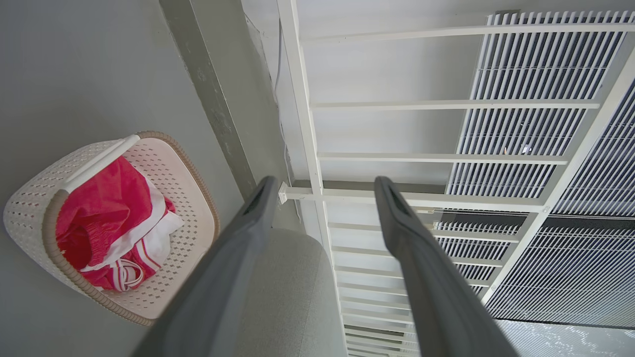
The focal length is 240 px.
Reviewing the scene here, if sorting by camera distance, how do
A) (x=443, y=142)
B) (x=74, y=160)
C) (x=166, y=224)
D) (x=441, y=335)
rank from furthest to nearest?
(x=443, y=142), (x=166, y=224), (x=74, y=160), (x=441, y=335)

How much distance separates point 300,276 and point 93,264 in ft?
1.45

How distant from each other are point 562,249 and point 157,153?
1564 mm

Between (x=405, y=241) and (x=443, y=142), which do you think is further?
(x=443, y=142)

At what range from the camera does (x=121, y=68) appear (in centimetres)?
44.5

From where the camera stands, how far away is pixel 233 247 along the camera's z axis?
73mm

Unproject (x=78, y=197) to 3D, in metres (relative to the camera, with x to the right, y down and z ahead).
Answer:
(-0.317, 0.036, 0.311)

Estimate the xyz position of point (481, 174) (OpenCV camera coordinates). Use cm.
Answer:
(60.4, 1.7, 86.8)

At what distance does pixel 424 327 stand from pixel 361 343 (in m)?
2.21

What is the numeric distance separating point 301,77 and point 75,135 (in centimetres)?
52.4

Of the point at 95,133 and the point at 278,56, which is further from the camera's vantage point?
the point at 278,56

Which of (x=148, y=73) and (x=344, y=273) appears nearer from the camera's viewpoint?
(x=148, y=73)

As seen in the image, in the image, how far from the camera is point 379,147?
111.6 cm

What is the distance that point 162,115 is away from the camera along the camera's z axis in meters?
0.54

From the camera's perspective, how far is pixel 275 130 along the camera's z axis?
984mm

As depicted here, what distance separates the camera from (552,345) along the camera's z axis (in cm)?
149.9

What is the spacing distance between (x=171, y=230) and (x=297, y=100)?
1.606ft

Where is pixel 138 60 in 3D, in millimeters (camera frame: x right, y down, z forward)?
(-360, -223, 479)

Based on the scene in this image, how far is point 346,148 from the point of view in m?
1.15

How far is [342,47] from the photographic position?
874mm

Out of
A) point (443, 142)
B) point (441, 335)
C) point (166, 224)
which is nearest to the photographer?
point (441, 335)

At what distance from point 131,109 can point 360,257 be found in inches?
48.29

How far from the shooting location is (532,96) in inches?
27.78
